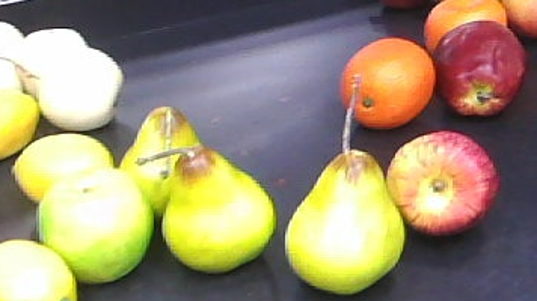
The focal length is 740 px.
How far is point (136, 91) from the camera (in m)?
0.818
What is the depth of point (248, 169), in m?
0.645
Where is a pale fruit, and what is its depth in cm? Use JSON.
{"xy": [21, 283], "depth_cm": 47.8}
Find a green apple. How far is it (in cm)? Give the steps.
Pixel: (95, 218)
Opposite edges: (59, 181), (138, 263)
Apparent span = sqrt((138 - 59)^2 + (263 - 181)^2) = 114 px
Actual span: about 8.3 cm
Distance = focal length * actual span / apparent span = 740 * 8.3 / 114 = 53.9 cm
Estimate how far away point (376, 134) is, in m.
0.660
